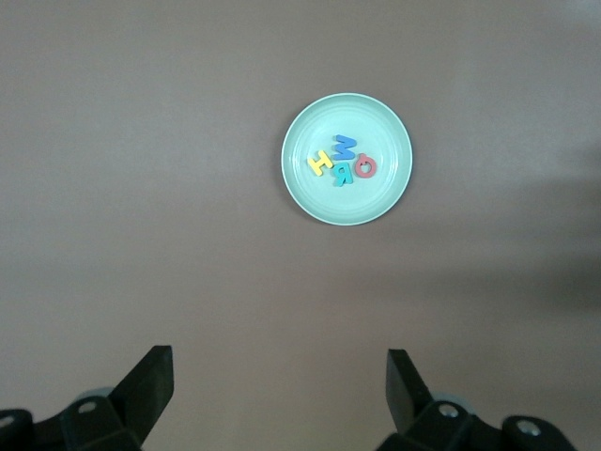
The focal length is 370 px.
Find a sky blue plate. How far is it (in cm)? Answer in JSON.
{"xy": [358, 116], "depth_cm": 56.4}
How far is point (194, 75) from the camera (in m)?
0.570
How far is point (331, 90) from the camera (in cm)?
56.9
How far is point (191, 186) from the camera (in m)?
0.592
